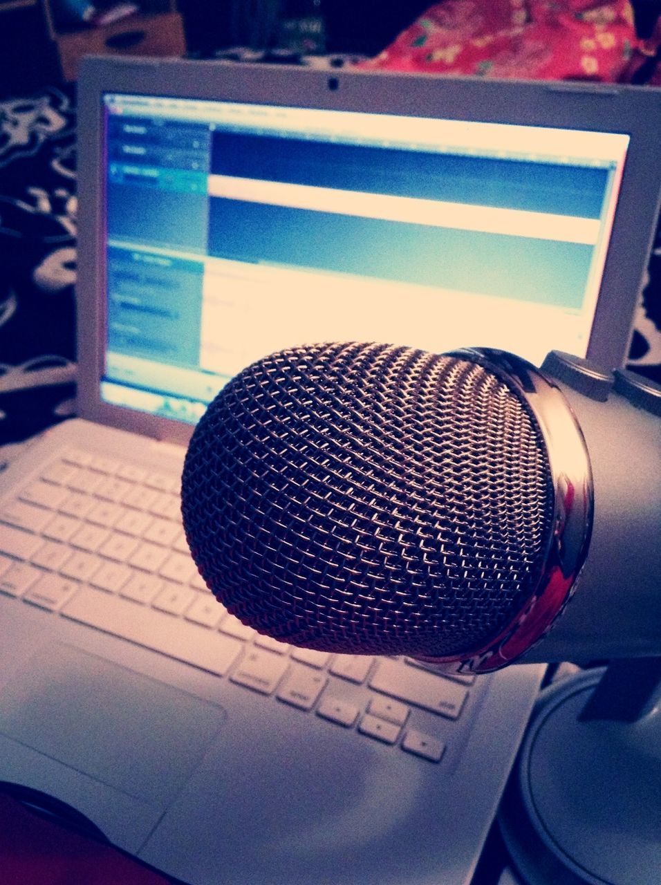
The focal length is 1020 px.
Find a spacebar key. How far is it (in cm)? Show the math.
Position in the image: (155, 629)
Edge pixels: (70, 601), (234, 657)
Span in pixels = √((234 − 70)² + (657 − 601)²) = 173 px
True span ≈ 8.1 cm
Distance from the camera = focal length × true span / span in pixels = 1020 × 8.1 / 173 = 47.8 cm
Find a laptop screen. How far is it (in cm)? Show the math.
Position in the image: (338, 239)
Edge pixels: (108, 253), (610, 218)
Span in pixels = √((610 − 108)² + (253 − 218)²) = 503 px
True span ≈ 25.6 cm
Distance from the camera = focal length × true span / span in pixels = 1020 × 25.6 / 503 = 51.9 cm
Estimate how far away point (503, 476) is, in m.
0.331
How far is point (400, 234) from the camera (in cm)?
50.2
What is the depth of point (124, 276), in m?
0.578
